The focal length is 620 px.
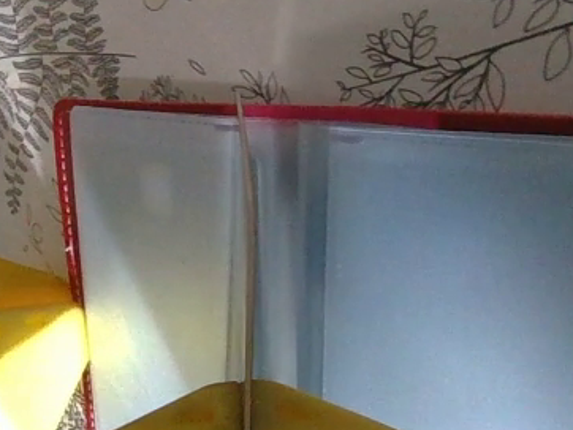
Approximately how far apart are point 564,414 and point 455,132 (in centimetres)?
4.3

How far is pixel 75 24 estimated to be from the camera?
0.516ft

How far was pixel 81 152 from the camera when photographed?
0.15m

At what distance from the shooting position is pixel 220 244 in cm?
12.6

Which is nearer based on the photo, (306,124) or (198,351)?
(306,124)

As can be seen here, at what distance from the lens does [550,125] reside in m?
0.09

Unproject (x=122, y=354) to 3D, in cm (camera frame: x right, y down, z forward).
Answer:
(-4.2, 3.6, 15.6)

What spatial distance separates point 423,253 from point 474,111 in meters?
0.02

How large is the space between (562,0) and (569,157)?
25 mm

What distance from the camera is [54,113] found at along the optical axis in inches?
6.39

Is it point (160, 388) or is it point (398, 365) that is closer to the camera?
point (398, 365)

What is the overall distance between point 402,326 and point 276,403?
0.093 ft

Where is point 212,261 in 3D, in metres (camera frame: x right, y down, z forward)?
(-0.015, 0.010, 0.129)

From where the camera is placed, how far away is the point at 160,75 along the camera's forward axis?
14.2 cm

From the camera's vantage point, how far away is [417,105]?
106 mm

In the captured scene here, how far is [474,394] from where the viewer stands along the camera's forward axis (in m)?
0.10

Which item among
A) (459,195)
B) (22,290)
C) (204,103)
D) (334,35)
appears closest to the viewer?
(459,195)

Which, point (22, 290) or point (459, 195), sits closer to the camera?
point (459, 195)

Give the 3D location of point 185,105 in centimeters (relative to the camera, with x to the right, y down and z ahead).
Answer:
(-2.3, -2.5, 13.7)

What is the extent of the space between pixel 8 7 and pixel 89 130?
0.06m

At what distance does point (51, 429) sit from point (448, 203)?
0.381 ft

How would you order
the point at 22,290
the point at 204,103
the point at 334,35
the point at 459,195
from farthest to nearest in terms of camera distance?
the point at 22,290 > the point at 204,103 > the point at 334,35 > the point at 459,195

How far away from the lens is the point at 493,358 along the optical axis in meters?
0.10
